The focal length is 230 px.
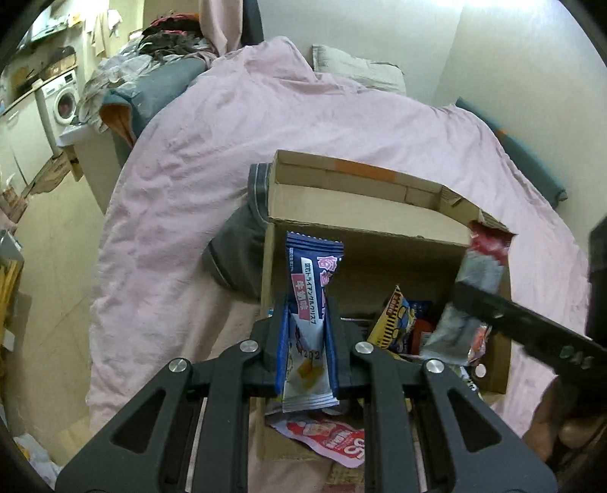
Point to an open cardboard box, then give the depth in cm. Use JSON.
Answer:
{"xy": [364, 224], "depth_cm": 18.9}

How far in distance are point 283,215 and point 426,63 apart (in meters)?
1.776

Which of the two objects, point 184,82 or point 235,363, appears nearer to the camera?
point 235,363

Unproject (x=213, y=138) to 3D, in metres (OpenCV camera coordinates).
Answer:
(-0.173, -0.199, 0.389)

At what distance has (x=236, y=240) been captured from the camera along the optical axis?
0.278 m

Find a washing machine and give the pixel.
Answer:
(61, 102)

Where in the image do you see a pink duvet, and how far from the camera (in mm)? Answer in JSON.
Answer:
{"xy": [213, 159], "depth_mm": 366}

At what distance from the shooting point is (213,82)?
1.373 feet

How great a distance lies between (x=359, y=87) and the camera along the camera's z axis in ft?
2.830

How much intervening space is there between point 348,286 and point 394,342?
0.086 meters

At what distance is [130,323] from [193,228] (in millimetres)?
159

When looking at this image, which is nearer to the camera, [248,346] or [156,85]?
[248,346]

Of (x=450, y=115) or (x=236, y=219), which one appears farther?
(x=450, y=115)

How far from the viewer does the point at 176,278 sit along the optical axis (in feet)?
0.870

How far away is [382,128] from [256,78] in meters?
0.441

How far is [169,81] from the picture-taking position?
0.325m

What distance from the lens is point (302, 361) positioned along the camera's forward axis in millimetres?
101

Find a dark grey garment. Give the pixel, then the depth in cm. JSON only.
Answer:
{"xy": [235, 261], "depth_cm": 26.8}

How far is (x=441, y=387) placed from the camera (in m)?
0.052

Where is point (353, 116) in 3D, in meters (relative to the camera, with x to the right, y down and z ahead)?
(0.160, -0.418, 0.679)

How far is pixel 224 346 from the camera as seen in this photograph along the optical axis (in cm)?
23.1
